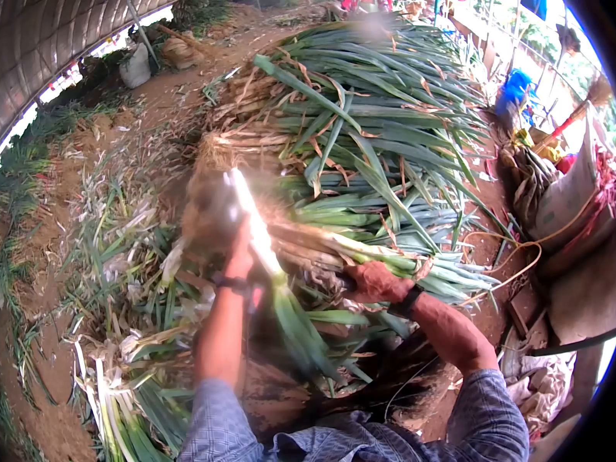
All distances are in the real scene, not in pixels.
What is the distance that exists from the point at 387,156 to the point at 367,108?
162mm

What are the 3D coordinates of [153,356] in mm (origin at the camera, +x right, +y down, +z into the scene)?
(-558, 487, 656)

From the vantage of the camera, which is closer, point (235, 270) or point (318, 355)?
point (235, 270)

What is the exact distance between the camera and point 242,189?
0.529 meters

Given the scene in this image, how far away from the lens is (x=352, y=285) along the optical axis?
46.2cm

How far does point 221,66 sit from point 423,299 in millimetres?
2751

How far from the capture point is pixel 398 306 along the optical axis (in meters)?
0.405

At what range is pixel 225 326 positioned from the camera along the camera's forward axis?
37.1cm

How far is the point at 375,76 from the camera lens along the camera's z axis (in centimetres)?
53.4

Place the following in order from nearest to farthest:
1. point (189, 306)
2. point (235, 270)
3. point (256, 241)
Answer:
1. point (235, 270)
2. point (256, 241)
3. point (189, 306)

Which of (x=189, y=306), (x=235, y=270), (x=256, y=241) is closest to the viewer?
(x=235, y=270)

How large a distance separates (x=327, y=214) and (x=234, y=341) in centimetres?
40.0

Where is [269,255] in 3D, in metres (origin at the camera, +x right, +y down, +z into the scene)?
(-0.086, 0.055, 0.525)

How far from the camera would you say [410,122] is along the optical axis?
0.521 meters

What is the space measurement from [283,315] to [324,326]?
129 mm

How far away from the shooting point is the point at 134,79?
1.968 metres

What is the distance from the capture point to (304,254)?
59.0 cm

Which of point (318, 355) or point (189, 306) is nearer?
point (318, 355)

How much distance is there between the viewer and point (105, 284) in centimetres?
86.4

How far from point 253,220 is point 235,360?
0.302 metres

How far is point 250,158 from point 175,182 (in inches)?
26.89

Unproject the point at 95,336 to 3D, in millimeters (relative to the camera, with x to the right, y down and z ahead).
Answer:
(-1151, 620, 811)
